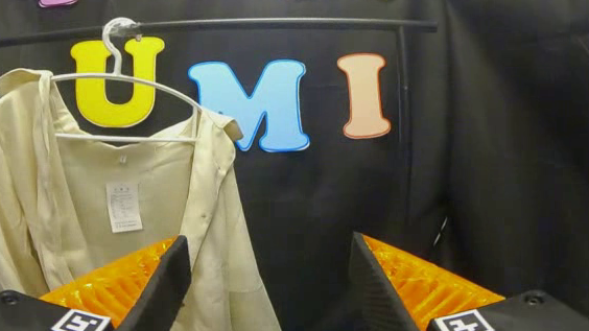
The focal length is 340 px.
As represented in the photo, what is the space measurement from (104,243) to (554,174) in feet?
3.260

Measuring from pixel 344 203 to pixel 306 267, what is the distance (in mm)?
298

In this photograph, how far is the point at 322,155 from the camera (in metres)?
1.035

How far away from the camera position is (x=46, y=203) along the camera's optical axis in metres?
0.322

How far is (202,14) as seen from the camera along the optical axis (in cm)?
89.4

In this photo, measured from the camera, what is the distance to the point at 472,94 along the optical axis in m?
0.953

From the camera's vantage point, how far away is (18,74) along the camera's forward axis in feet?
0.930

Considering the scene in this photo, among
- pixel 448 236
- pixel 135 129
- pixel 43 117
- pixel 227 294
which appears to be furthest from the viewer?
pixel 448 236

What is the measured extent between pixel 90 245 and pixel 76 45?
80.3 centimetres

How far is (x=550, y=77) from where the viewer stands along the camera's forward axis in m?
0.658

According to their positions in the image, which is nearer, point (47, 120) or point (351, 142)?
point (47, 120)

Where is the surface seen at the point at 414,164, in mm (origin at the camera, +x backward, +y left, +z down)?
(-1098, -409, 9)

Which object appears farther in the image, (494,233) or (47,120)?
(494,233)

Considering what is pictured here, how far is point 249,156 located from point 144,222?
0.539 m

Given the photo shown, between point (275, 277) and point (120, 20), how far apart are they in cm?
101.7

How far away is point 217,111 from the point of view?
0.944 meters

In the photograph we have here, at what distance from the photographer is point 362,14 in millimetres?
984

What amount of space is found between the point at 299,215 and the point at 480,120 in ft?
2.201

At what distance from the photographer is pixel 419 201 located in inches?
44.67

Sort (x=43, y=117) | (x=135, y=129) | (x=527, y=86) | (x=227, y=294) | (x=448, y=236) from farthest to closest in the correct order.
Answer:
(x=448, y=236) → (x=135, y=129) → (x=527, y=86) → (x=227, y=294) → (x=43, y=117)

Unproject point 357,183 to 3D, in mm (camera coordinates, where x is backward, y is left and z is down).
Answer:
(-1080, -206, 70)

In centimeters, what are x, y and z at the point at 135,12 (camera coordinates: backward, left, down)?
(-86.0, 50.7, -53.0)

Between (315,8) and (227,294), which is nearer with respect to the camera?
(227,294)
